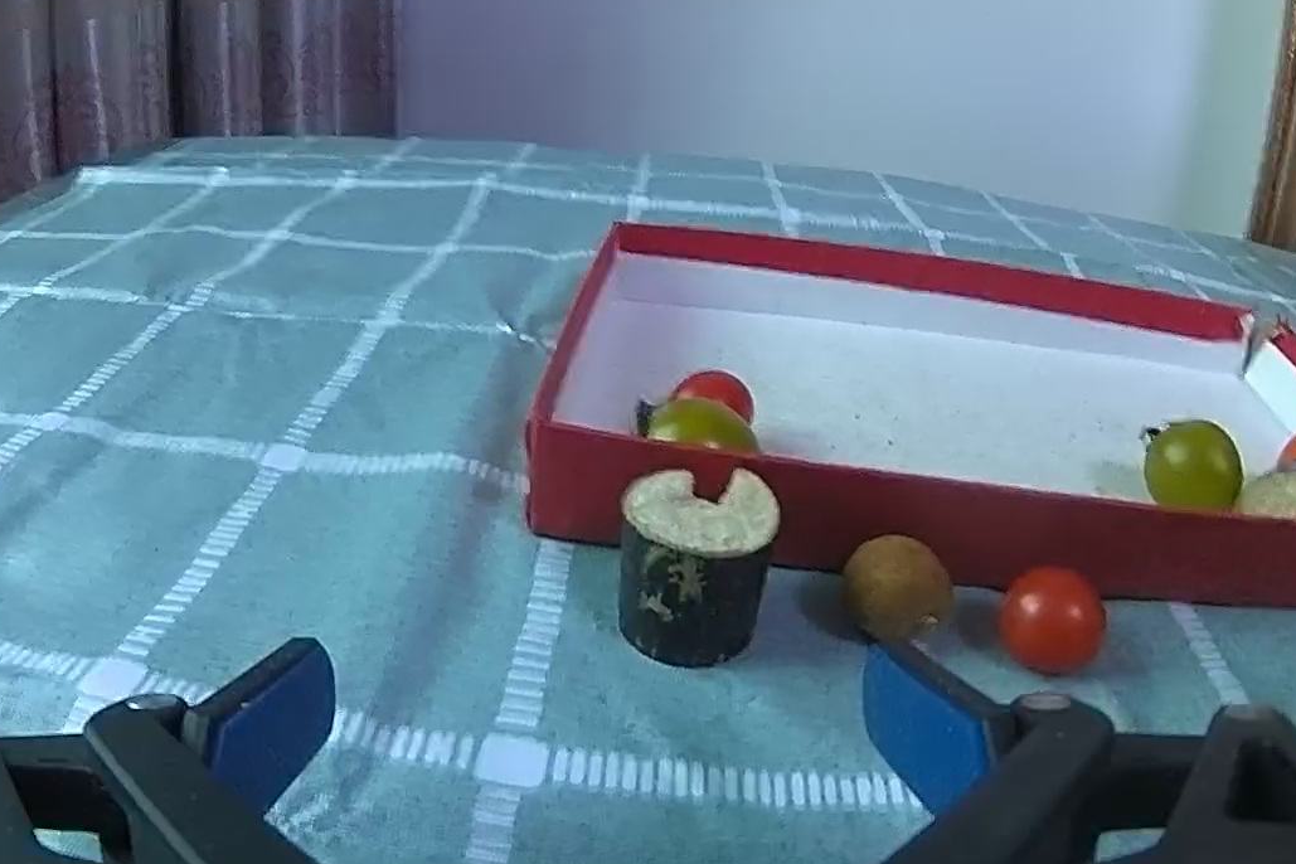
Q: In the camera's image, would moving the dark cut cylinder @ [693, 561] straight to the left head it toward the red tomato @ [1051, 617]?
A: no
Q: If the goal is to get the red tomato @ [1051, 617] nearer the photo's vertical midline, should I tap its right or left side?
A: right
